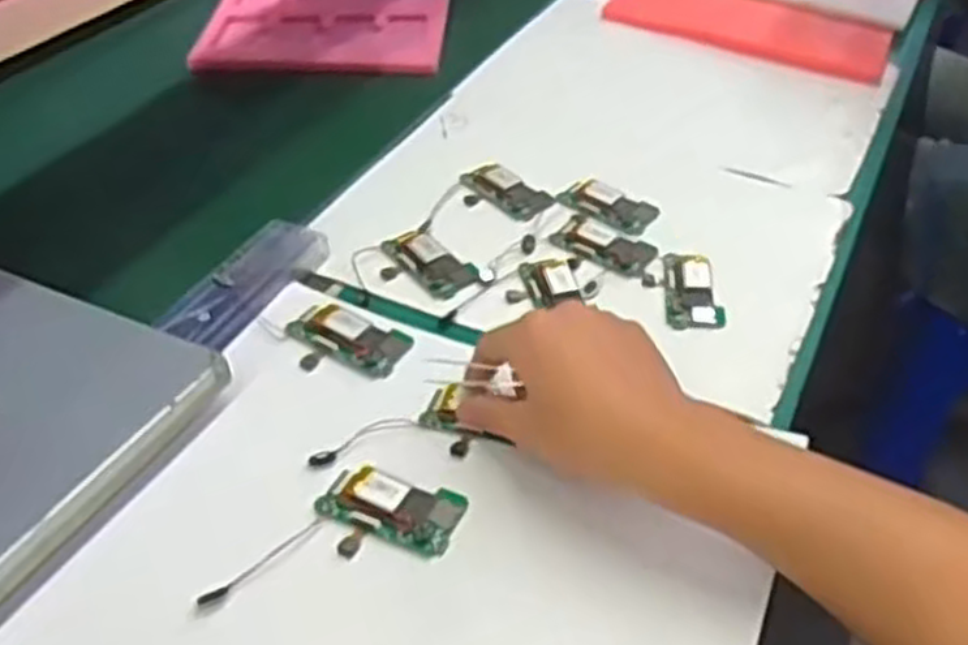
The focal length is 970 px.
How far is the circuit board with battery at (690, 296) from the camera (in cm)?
65.7
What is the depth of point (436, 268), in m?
0.667
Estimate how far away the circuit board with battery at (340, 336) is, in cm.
60.3
